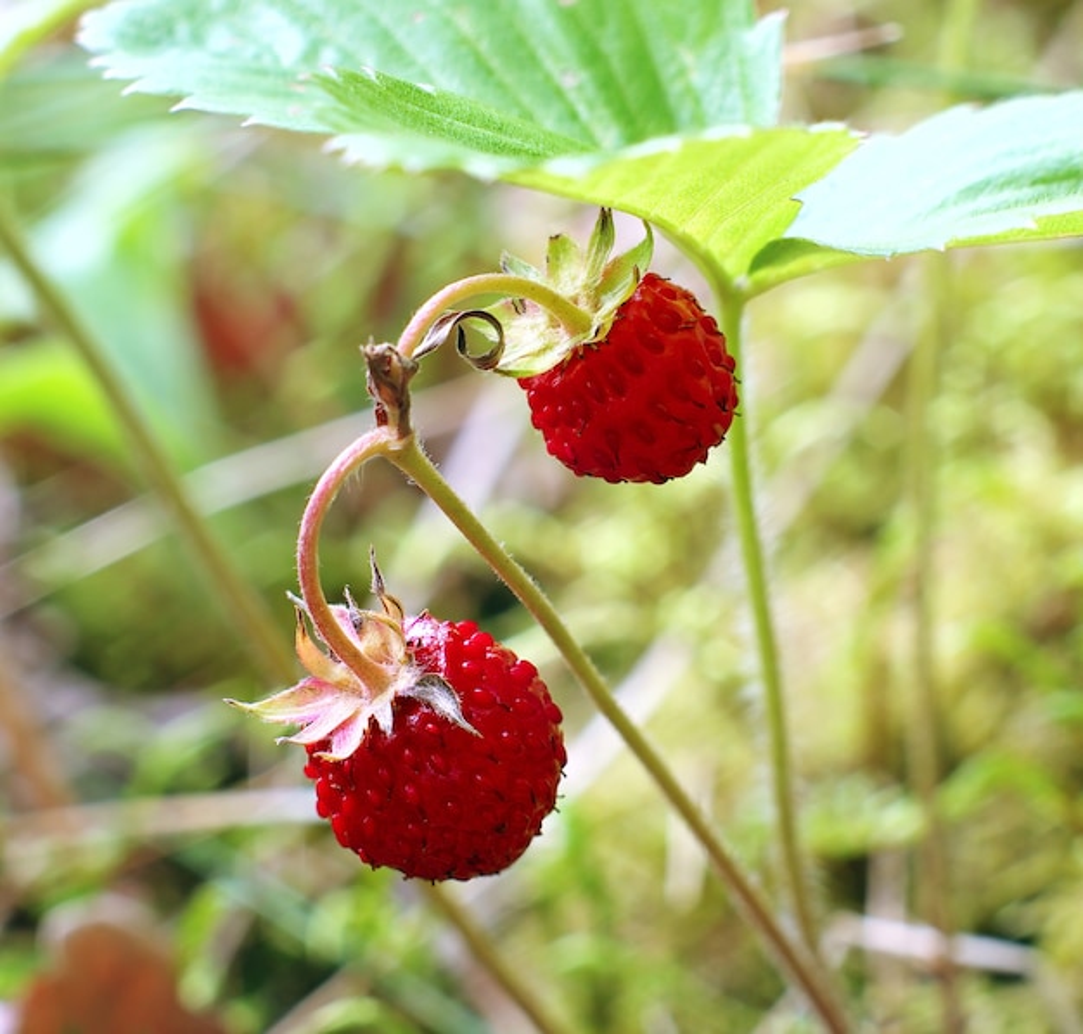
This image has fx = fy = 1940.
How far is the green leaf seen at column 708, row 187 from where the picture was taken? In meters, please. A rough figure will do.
Roughly 0.09 m.
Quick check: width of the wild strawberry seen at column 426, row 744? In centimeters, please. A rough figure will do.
It measures about 1 cm.
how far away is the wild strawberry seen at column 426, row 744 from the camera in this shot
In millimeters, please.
Approximately 86 mm.
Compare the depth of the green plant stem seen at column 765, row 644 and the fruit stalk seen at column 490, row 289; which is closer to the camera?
The fruit stalk is nearer.
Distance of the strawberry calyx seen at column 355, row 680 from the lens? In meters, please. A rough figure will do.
The depth is 0.09 m.
